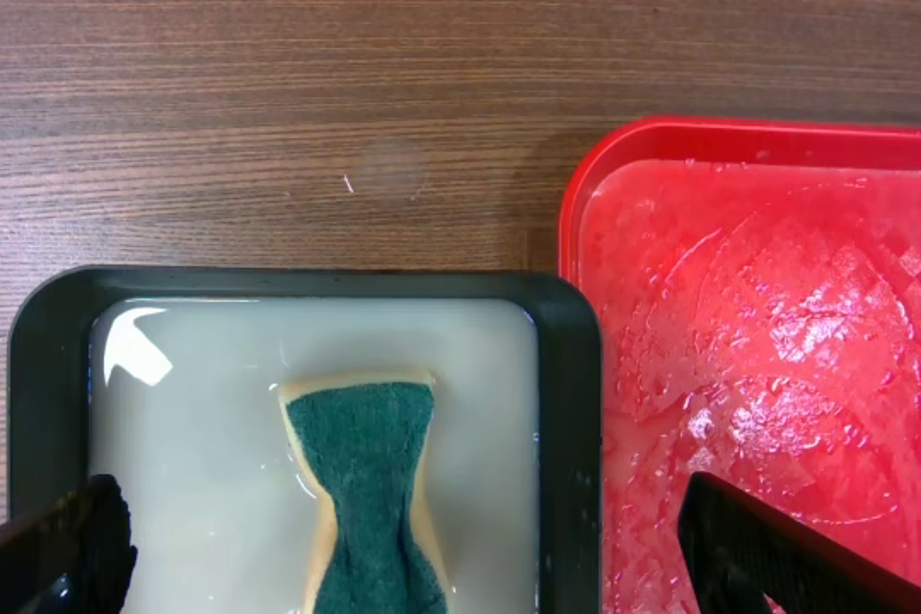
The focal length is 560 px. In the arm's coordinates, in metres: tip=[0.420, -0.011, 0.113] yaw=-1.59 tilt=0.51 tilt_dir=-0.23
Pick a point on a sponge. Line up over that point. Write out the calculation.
Sponge: pixel (357, 415)
Where the gripper would land: (369, 420)
Error right in the picture ≈ -0.004 m
Error up in the picture ≈ 0.001 m
Picture right, in the arm's axes = (cos(yaw), sin(yaw)) = (cos(-1.59), sin(-1.59)) = (-0.019, -1.000)
Picture up, in the arm's axes = (-sin(yaw), cos(yaw)) = (1.000, -0.019)
Move = error right · picture right + error up · picture up = -0.004 · (-0.019, -1.000) + 0.001 · (1.000, -0.019) = (0.001, 0.004) m
New position = tip + move = (0.420, -0.011) + (0.001, 0.004) = (0.421, -0.007) m
Distance to move = √(0.001² + 0.004²) = 0.004 m
Lined up already (within 0.02 m)? 0.004 < 0.02, so yes
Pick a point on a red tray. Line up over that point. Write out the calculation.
Red tray: pixel (754, 231)
Where the gripper would land: (369, 420)
Error right in the picture ≈ 0.168 m
Error up in the picture ≈ 0.075 m
Picture right, in the arm's axes = (cos(yaw), sin(yaw)) = (cos(-1.59), sin(-1.59)) = (-0.019, -1.000)
Picture up, in the arm's axes = (-sin(yaw), cos(yaw)) = (1.000, -0.019)
Move = error right · picture right + error up · picture up = 0.168 · (-0.019, -1.000) + 0.075 · (1.000, -0.019) = (0.072, -0.169) m
New position = tip + move = (0.420, -0.011) + (0.072, -0.169) = (0.492, -0.180) m
Distance to move = √(0.072² + (-0.169)²) = 0.184 m
Lined up already (within 0.02 m)? 0.184 ≥ 0.02, so no
